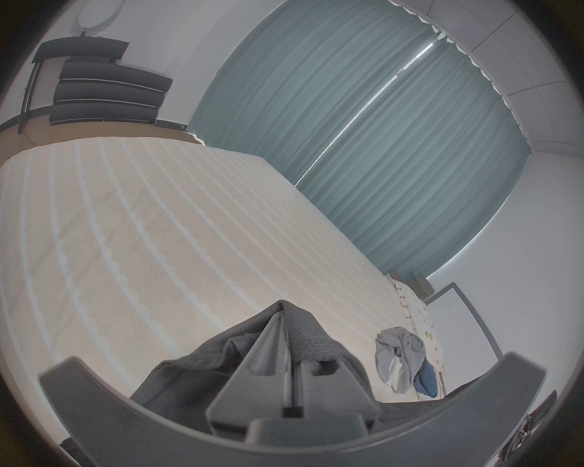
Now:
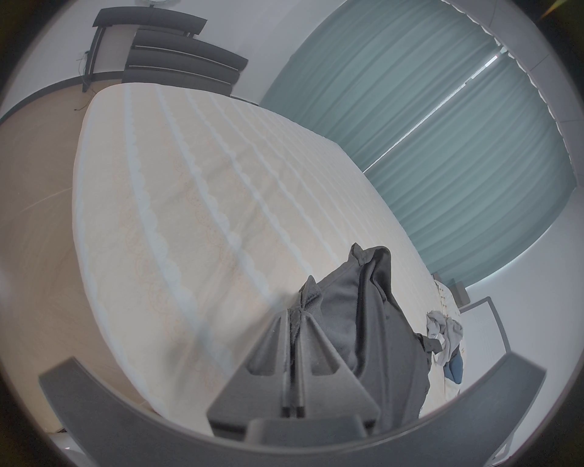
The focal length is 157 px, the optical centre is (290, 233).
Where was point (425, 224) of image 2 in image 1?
[370, 225]
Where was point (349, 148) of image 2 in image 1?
[280, 159]
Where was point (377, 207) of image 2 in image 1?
[302, 223]
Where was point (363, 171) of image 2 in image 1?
[295, 184]
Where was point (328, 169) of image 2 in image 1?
[217, 195]
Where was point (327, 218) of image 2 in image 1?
[171, 279]
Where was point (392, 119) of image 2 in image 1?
[321, 123]
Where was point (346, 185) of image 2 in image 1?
[244, 210]
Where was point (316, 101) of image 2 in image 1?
[243, 113]
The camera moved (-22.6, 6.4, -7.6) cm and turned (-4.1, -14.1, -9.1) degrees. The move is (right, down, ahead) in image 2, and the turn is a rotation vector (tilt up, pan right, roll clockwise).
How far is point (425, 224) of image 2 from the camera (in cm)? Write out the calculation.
In image 1: (370, 225)
Lens distortion: too large to triangulate
Estimated depth ~ 122.4 cm
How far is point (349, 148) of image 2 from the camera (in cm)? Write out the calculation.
In image 1: (280, 159)
Lens distortion: too large to triangulate
Estimated depth ~ 139.9 cm
